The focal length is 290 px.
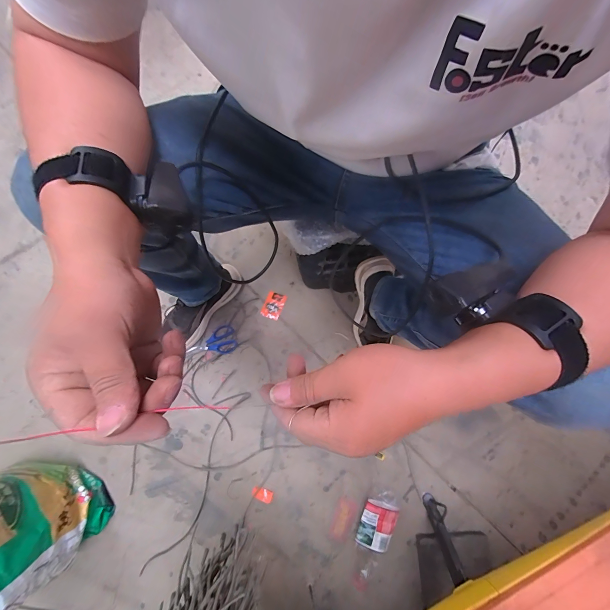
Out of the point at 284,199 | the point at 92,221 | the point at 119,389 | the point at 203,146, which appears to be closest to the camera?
the point at 119,389

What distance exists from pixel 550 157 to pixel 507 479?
3.041 ft

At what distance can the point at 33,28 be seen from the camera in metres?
0.231

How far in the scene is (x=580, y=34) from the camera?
14.4 centimetres

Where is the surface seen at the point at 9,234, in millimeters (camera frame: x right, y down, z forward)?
(-840, -201, 823)

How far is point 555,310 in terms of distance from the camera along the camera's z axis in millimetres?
190

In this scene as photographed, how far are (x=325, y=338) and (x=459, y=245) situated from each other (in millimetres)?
487

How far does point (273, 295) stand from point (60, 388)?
2.115 feet

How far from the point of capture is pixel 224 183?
356 mm

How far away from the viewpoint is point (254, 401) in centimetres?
74.5

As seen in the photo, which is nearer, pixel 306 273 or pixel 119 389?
pixel 119 389

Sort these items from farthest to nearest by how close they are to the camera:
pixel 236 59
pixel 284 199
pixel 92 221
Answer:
pixel 284 199
pixel 236 59
pixel 92 221

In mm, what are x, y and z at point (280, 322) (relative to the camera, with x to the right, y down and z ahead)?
(-66, 46, 777)

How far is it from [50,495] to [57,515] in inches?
1.61

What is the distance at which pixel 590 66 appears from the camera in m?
0.158

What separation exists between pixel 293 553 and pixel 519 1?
0.906m

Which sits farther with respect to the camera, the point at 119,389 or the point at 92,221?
the point at 92,221

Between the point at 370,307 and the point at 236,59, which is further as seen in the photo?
the point at 370,307

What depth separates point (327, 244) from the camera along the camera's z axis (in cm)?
53.8

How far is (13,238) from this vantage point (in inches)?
32.41

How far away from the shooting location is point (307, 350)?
0.764m

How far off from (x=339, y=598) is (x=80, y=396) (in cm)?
82.3

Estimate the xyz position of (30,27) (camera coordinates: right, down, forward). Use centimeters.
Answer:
(-21.9, -22.1, 23.1)
